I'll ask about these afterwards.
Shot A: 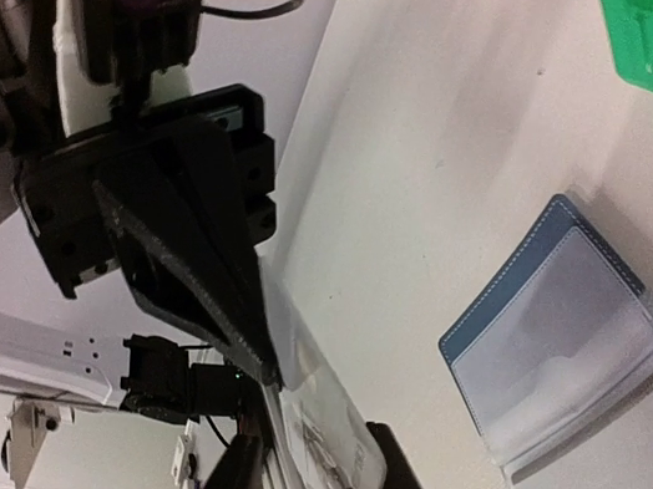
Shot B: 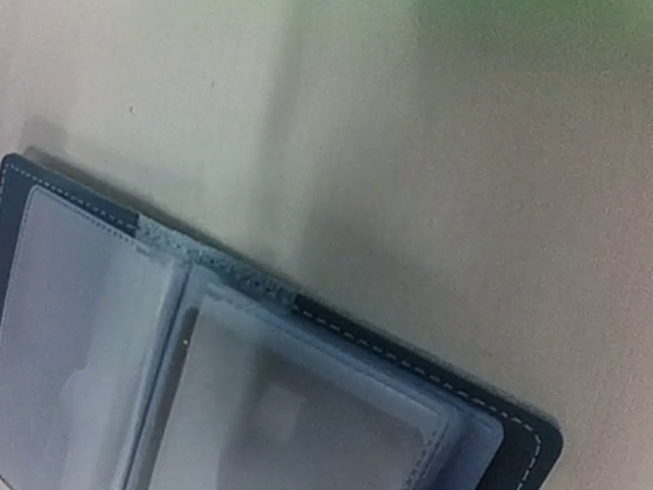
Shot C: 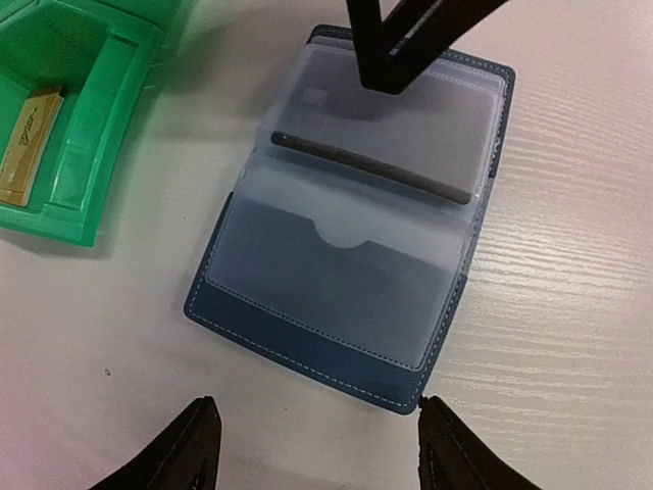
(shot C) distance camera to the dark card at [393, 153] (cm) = 13.5
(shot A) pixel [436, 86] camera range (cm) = 26.3
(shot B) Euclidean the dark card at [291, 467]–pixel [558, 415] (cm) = 5.2
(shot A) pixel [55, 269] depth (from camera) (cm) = 13.4
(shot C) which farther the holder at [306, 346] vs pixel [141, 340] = pixel [141, 340]
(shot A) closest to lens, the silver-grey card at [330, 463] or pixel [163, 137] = silver-grey card at [330, 463]
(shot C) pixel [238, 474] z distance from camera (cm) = 13.3
